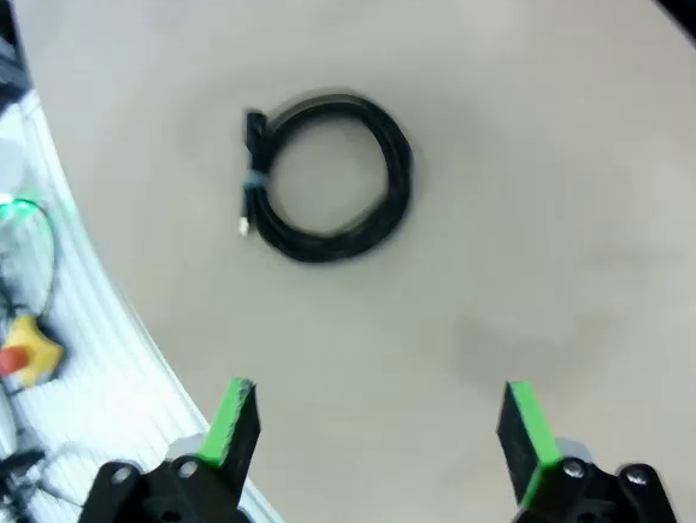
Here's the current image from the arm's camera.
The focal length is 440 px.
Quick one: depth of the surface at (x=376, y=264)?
329 mm.
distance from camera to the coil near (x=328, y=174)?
341 mm.
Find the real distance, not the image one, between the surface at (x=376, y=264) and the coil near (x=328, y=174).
It comes to 81 mm.
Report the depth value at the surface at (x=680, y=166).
Looks like 294 mm.
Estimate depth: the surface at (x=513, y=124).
It's roughly 321 mm from the lens.
